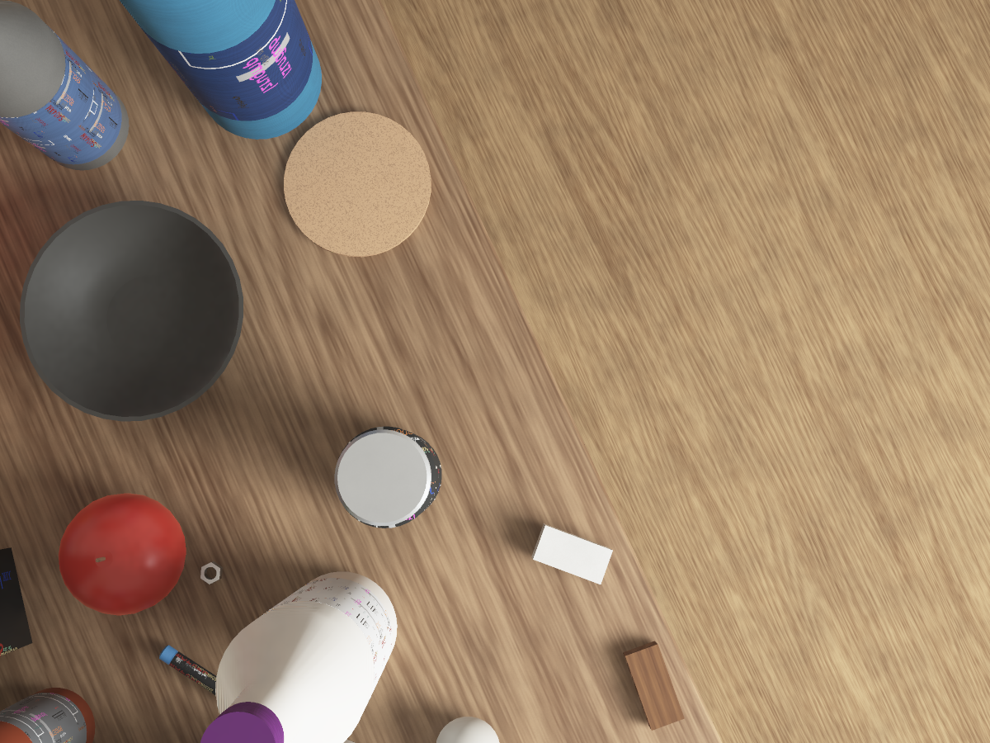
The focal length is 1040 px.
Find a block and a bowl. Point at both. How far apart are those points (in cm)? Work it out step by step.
Block: pixel (653, 685), depth ~ 69.3 cm
Bowl: pixel (131, 310), depth ~ 71.9 cm
Difference in the image plane ~ 43.8 cm
Depth difference = 71.9 - 69.3 = 2.6 cm
Total distance = sqrt(difference in the image plane**2 + depth difference**2) = sqrt(43.8**2 + 2.6**2) = 43.9 cm
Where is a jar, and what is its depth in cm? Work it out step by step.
Pixel: (387, 476)
Opposite edges: (340, 454), (433, 500)
Size in the image = sqrt((433 - 340)**2 + (500 - 454)**2) = 104 px
True size ~ 6.3 cm
Distance = focal length * true size / size in the image = 1040 * 6.3 / 104 = 63.0 cm
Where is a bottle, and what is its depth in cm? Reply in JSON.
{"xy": [305, 664], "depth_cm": 48.6}
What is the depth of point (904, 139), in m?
1.47
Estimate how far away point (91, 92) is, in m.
0.66
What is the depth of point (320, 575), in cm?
70.9
